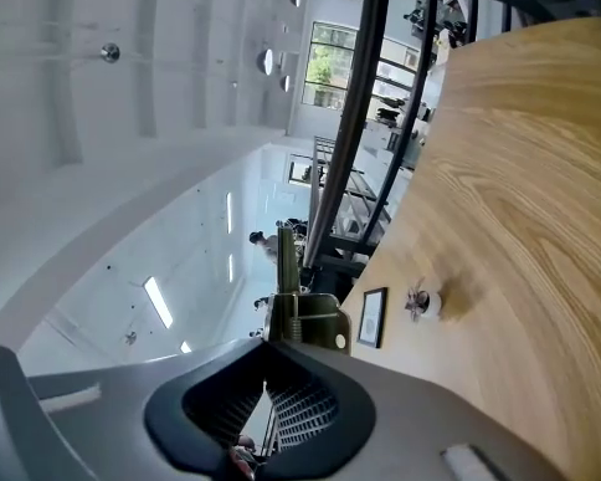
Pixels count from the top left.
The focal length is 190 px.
<question>Please verify whether the lens is less than 1 meter from the spot at pixel column 159, row 249.
(A) No
(B) Yes</question>
<answer>A</answer>
<question>How far do you reckon the spot at pixel column 181, row 325 is from the spot at pixel column 159, row 249?
(A) 2.64 meters
(B) 1.45 meters</question>
<answer>A</answer>
<question>Given 0.4 meters, is the spot at pixel column 112, row 229 nearer the camera than that?
(A) Yes
(B) No</question>
<answer>B</answer>
<question>Compute the depth of the spot at pixel column 108, row 339 in camera coordinates.
(A) 1.02 meters
(B) 1.93 meters</question>
<answer>B</answer>
<question>What is the Euclidean distance between the spot at pixel column 108, row 339 and the spot at pixel column 199, row 247?
(A) 1.65 meters
(B) 3.57 meters
(C) 0.77 meters</question>
<answer>B</answer>
<question>I'd like to know the distance between the spot at pixel column 427, row 179 and the spot at pixel column 108, row 356.
(A) 9.09 meters
(B) 4.42 meters
(C) 18.70 meters
(D) 2.15 meters</question>
<answer>B</answer>
